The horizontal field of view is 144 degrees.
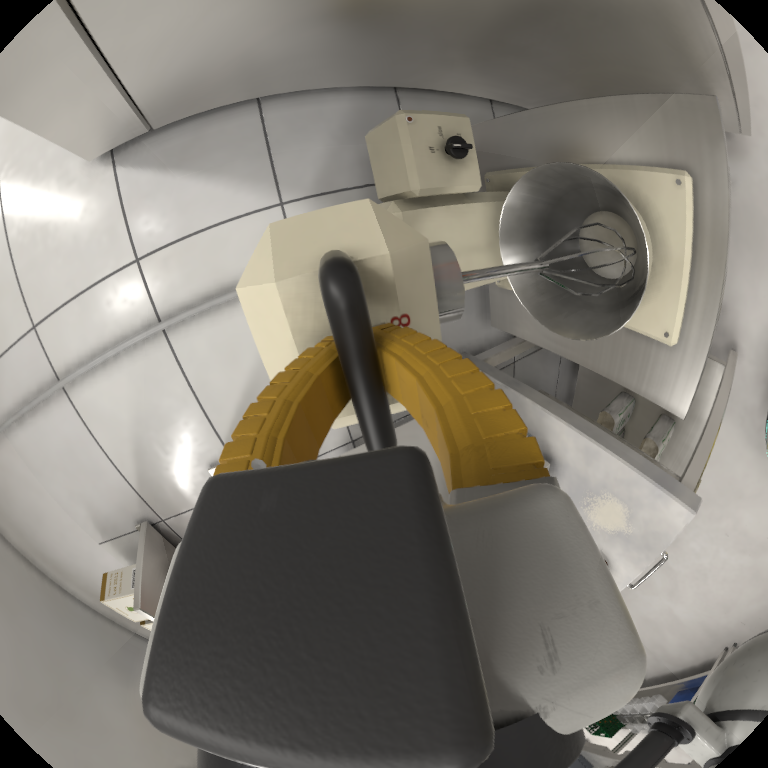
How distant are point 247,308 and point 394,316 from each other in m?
0.10

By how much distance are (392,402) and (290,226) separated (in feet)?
0.44

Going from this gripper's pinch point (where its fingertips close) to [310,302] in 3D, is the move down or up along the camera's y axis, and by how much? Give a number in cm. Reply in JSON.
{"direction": "up", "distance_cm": 2.9}

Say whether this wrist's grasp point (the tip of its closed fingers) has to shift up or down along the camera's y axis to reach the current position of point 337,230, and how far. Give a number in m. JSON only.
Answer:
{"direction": "up", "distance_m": 0.074}

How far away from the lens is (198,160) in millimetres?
379

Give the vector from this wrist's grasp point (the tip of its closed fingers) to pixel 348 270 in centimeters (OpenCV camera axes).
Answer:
(-0.3, -2.9, -4.9)

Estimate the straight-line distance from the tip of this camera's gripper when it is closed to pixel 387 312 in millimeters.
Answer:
30

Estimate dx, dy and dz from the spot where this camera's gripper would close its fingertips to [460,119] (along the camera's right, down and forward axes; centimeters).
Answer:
(12.9, -39.1, 16.8)

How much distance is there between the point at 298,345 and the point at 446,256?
146mm

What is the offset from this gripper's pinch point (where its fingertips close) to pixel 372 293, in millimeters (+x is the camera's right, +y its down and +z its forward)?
(5, -35, 3)

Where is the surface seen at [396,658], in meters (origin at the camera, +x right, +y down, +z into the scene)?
(0.001, 0.020, 0.016)

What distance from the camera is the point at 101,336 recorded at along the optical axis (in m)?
0.42

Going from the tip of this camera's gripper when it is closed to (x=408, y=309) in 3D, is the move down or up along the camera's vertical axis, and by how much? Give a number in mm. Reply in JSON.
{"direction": "up", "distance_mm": 29}

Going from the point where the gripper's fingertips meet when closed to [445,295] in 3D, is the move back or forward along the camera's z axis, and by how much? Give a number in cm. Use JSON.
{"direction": "forward", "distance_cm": 7.4}

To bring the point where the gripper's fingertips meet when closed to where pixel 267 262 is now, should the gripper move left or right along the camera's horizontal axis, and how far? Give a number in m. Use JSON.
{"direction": "left", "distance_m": 0.058}

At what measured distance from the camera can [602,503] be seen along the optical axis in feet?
1.55

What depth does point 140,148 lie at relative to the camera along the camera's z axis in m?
0.31

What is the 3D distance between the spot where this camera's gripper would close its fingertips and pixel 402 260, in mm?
61

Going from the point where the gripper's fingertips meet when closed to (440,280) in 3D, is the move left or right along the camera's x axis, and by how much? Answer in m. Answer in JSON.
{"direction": "right", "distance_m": 0.058}

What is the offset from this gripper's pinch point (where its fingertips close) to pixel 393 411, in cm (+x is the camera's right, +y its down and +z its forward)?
(1.9, 4.0, 7.9)
